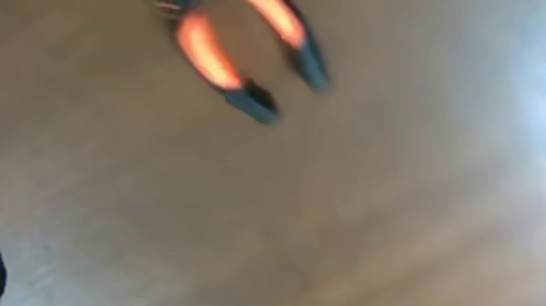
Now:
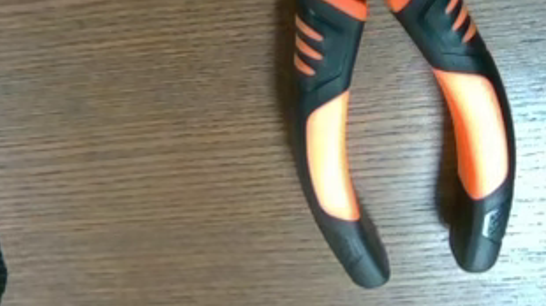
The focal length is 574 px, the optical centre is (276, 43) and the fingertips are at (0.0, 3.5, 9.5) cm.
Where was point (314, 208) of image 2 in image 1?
[216, 88]
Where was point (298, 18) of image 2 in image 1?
out of view
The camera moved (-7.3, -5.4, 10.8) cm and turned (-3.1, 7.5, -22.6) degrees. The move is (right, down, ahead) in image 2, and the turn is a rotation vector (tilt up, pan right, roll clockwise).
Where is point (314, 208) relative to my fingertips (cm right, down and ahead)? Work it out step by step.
Same point in image 1: (216, 88)
Lens distortion: small
Corrected for the turn = (216, 88) rotated by (3.1, -7.5, 22.6) degrees = (134, 16)
Shift in y = 16 − 208 = -192 px
Pixels from centre = 16 − 43 = -27 px
Depth = (focal length × move down − pixels from centre × move ahead) ÷ shift = (574 × (-5.4) − (-27) × 10.8) ÷ (-192) = (-3099.6 − (-291.6)) ÷ (-192) = -2808 ÷ (-192) = 14.6 cm
Right of the camera = (x − centre x) × depth ÷ focal length = (314 − 276) × 14.6 ÷ 574 = 1.0 cm
Down from the camera = (y − centre y) × depth ÷ focal length = (208 − 43) × 14.6 ÷ 574 = 4.2 cm
From the fingertips = (right, down, depth) − fingertips = (1.0, 4.2, 14.6) − (0.0, 3.5, 9.5) = (1.0, 0.7, 5.1) cm
Would the fingertips close on that exact spot? no
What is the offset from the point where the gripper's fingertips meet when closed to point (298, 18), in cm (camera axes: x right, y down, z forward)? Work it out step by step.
Same point in image 1: out of view, so can't triangulate
Estimated depth ≈ 13.2 cm
Right of the camera = (x − centre x) × depth ÷ focal length = (298 − 276) × 13.2 ÷ 574 = 0.5 cm
Down from the camera = (y − centre y) × depth ÷ focal length = (18 − 43) × 13.2 ÷ 574 = -0.6 cm
From the fingertips = (right, down, depth) − fingertips = (0.5, -0.6, 13.2) − (0.0, 3.5, 9.5) = (0.5, -4.1, 3.7) cm
Would the fingertips close on that exact spot? no
